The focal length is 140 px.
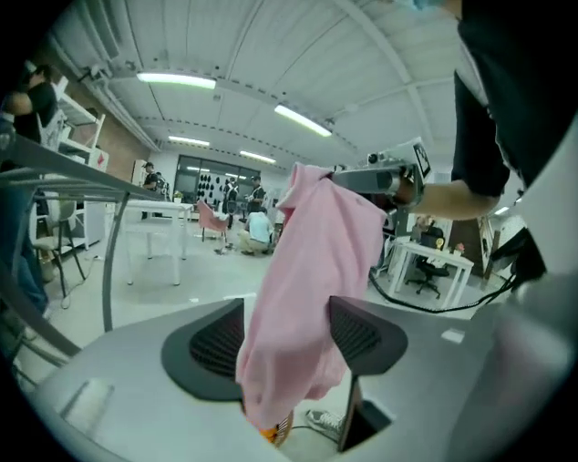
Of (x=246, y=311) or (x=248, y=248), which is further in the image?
(x=248, y=248)

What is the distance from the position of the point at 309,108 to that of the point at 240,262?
119.43 inches

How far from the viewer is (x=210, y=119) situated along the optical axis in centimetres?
262.3

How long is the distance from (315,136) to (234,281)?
11.774 feet

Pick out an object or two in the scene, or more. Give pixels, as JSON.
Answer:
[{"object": "garment", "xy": [312, 291]}]

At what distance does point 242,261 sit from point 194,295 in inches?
40.93

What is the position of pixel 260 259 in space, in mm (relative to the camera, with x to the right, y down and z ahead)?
(-490, 483, 2293)

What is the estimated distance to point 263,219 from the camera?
2.401 metres

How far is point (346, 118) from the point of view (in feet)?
6.945

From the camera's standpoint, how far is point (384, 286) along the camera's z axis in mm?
1953

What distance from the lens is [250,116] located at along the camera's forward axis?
252.2 cm

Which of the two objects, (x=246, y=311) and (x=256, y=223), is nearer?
(x=246, y=311)

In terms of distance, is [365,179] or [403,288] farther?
[403,288]

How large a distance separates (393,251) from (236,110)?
4504 mm

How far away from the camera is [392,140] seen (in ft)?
7.594

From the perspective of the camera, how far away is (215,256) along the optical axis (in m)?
2.050

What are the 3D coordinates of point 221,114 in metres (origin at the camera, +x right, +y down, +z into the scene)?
(-1.548, -2.707, 2.437)

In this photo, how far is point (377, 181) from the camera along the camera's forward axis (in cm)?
14.4
